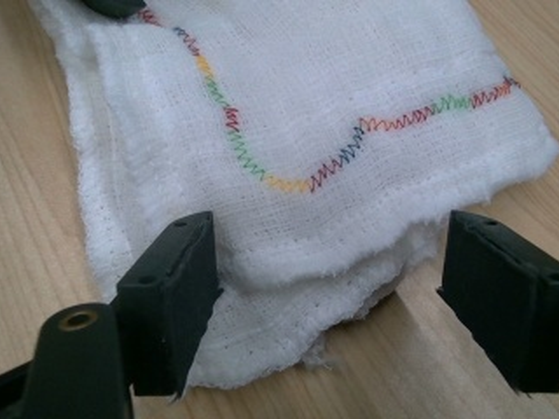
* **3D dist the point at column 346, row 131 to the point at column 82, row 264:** 8.7 cm
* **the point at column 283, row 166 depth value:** 10.3 cm
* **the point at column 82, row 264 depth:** 11.6 cm
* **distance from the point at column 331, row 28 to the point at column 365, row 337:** 9.5 cm
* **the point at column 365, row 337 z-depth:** 11.2 cm
